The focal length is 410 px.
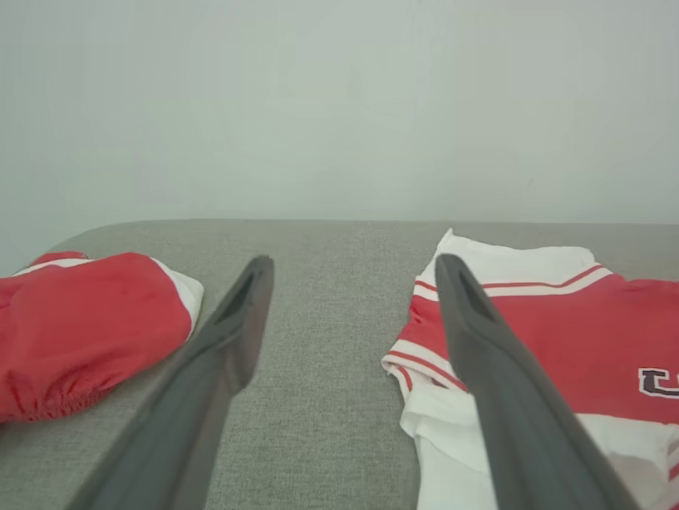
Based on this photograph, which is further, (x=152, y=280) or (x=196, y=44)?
(x=196, y=44)

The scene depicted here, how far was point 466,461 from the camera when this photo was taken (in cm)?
19.1

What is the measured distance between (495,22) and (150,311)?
0.54 m

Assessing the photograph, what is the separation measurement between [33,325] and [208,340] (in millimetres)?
222

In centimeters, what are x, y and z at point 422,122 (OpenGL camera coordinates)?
(12.0, 19.1, -57.4)

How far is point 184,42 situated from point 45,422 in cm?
49.6

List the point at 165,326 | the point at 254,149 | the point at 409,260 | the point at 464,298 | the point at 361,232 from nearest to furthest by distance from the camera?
the point at 464,298 < the point at 165,326 < the point at 409,260 < the point at 361,232 < the point at 254,149

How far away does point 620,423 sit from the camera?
7.07 inches

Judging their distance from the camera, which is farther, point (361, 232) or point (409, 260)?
point (361, 232)

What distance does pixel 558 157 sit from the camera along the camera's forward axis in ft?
1.93

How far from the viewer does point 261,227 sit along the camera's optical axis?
45.5 cm

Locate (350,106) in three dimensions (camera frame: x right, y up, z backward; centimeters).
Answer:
(1.6, 21.1, -56.9)

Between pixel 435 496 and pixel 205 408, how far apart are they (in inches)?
6.10

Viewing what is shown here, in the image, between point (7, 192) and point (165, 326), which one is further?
point (7, 192)

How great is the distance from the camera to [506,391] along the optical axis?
7.0 cm

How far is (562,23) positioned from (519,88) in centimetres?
9.2

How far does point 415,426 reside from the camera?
213mm

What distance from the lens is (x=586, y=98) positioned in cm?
54.8

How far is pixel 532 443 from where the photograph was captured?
61 millimetres

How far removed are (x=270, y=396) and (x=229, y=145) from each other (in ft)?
1.49

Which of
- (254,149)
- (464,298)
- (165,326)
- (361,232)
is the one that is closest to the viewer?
(464,298)

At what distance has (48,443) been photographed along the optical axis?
21.9 cm

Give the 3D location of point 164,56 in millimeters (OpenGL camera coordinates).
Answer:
(-240, 273, -547)
